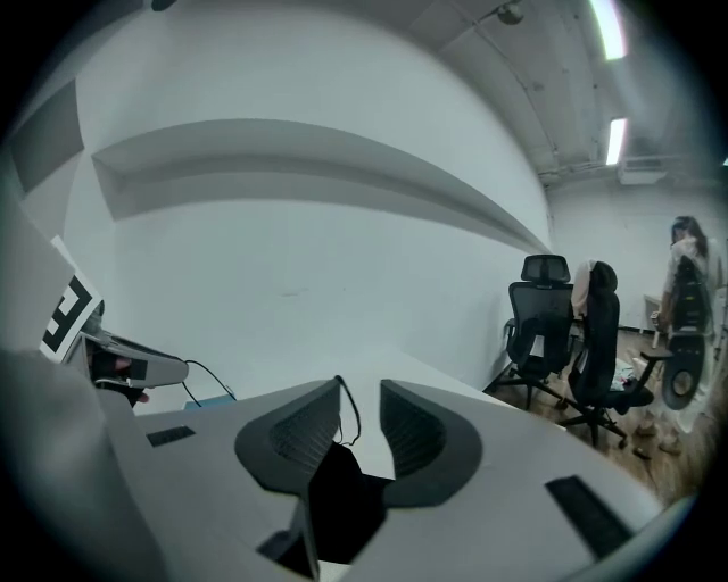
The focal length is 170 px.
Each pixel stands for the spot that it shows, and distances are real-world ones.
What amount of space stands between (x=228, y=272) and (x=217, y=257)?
4.9 centimetres

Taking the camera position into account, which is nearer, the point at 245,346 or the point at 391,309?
the point at 245,346

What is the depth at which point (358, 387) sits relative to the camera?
1.538ft

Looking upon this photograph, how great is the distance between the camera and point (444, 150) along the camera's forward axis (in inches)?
20.45

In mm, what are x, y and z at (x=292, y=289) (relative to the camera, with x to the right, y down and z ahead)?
(-194, -15, 477)

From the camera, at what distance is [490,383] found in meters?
1.275

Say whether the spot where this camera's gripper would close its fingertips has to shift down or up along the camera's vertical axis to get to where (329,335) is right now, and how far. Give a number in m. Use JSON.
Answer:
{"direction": "down", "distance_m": 0.080}

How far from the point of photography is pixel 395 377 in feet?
1.654

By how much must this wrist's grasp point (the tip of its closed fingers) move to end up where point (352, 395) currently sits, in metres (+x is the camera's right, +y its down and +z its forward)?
(-0.016, 0.224, 0.329)

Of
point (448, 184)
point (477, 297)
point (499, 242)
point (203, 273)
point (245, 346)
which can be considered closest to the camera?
point (203, 273)

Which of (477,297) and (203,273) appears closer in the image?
(203,273)

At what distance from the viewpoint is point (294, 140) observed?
349 millimetres

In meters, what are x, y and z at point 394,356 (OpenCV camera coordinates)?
(0.131, 0.241, 0.643)

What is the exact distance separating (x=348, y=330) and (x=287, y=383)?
0.867ft

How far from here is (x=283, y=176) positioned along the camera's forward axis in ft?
1.390

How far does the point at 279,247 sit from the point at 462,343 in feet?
3.426

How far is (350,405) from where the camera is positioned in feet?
1.310

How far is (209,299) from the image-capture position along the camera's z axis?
37.2 cm

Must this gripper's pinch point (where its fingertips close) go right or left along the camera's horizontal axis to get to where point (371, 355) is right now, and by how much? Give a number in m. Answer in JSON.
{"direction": "right", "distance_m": 0.048}

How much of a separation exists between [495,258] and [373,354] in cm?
114.1

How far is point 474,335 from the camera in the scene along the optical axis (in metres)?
0.984

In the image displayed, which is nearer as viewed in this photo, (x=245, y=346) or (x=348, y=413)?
(x=348, y=413)

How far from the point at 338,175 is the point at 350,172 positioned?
0.169ft

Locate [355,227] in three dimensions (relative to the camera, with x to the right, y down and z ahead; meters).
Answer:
(-0.017, -0.220, 0.546)

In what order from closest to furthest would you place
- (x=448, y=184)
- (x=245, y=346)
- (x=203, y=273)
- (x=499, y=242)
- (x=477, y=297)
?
(x=203, y=273) < (x=245, y=346) < (x=448, y=184) < (x=477, y=297) < (x=499, y=242)

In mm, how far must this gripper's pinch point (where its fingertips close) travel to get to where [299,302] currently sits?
420

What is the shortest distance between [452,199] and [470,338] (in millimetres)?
817
